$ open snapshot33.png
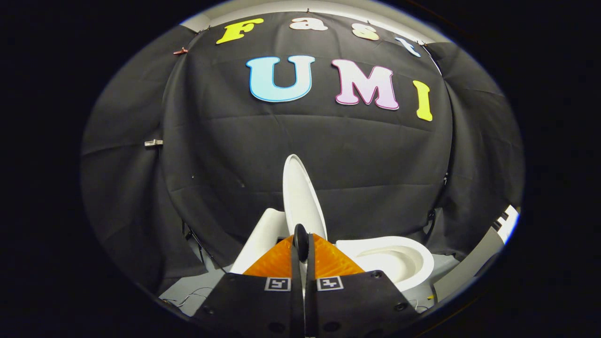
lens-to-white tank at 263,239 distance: 35.3 centimeters.
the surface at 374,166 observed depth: 74.2 centimeters.
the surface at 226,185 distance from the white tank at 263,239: 47.0 centimeters.
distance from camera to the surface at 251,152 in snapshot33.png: 66.0 centimeters.
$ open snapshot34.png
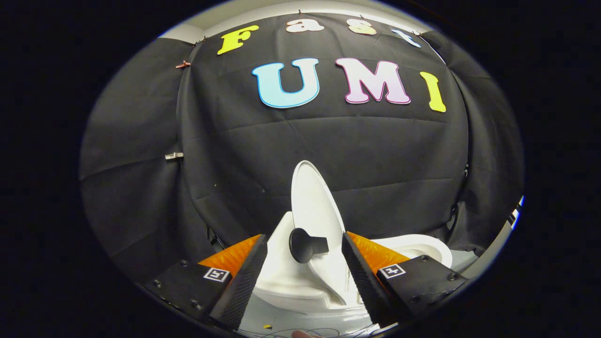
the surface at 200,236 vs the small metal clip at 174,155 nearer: The small metal clip at 174,155.
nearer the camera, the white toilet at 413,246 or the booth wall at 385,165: The white toilet.
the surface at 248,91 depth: 61.0 centimeters.
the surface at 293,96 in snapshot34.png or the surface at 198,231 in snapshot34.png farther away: The surface at 198,231 in snapshot34.png.
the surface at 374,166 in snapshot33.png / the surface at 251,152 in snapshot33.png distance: 61.1 centimeters.
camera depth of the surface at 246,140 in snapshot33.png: 64.1 centimeters.
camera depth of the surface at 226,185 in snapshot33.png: 70.4 centimeters.
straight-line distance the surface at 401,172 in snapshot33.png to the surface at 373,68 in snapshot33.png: 69.0 centimeters.
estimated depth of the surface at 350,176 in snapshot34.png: 72.2 centimeters.
